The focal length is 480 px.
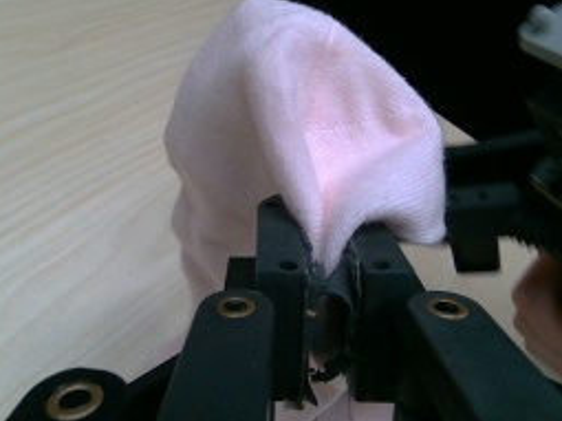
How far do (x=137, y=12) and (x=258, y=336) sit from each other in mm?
401

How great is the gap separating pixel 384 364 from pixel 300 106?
0.053 meters

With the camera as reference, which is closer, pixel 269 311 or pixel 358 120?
pixel 269 311

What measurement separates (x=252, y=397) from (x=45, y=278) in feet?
0.666

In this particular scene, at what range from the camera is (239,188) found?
0.410ft

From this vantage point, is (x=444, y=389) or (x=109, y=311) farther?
(x=109, y=311)

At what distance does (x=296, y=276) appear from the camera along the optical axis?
79 mm

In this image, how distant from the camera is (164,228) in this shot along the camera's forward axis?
0.873 ft

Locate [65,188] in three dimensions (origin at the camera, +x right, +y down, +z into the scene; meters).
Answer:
(-0.120, -0.012, 0.262)

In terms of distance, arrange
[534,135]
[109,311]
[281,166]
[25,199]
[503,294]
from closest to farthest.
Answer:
[281,166] < [534,135] < [109,311] < [25,199] < [503,294]

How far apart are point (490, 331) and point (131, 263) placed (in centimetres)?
20.8

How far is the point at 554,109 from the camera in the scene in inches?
5.61

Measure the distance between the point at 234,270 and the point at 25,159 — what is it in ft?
0.738

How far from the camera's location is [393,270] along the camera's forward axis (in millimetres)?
80

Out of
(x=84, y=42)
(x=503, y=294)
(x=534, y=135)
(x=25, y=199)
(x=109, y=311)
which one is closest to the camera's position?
(x=534, y=135)

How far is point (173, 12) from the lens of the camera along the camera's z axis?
0.418 meters

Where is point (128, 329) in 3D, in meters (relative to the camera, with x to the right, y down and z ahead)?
(-0.071, 0.056, 0.222)

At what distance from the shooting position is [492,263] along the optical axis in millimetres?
188

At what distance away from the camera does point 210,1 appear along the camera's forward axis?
0.450 m

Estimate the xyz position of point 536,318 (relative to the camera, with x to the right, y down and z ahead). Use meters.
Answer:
(0.103, 0.043, 0.193)

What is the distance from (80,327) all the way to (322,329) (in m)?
0.167

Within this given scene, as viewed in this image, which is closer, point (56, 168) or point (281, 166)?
point (281, 166)

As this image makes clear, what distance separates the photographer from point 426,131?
4.61 inches
